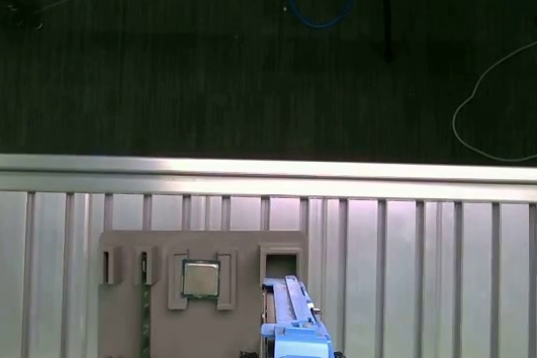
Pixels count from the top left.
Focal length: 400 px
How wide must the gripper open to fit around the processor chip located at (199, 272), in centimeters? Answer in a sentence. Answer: Width-wise, the processor chip located at (199, 272) comes in at 3.4 centimeters.
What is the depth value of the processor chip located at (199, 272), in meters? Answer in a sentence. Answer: Measured from the camera, the processor chip located at (199, 272) is 0.382 meters away.
